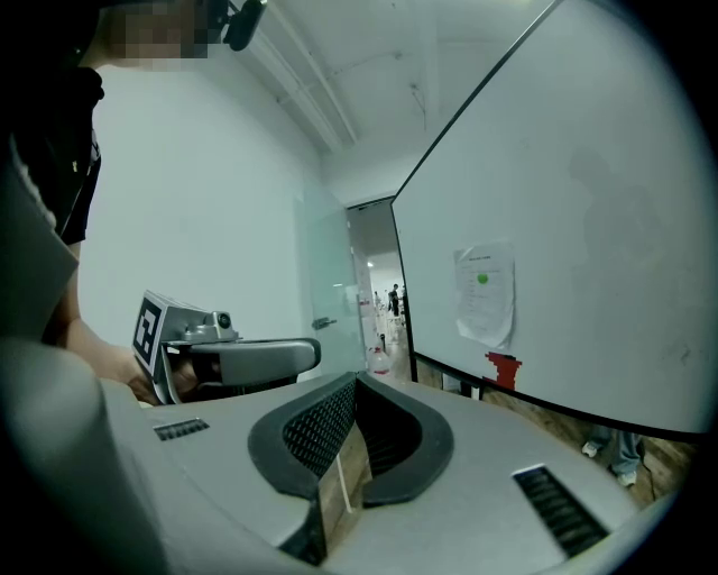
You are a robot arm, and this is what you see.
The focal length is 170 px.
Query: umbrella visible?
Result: no
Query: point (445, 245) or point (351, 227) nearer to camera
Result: point (445, 245)
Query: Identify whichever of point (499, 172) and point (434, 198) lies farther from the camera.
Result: point (434, 198)
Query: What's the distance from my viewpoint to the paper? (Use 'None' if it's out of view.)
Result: about 42.4 centimetres
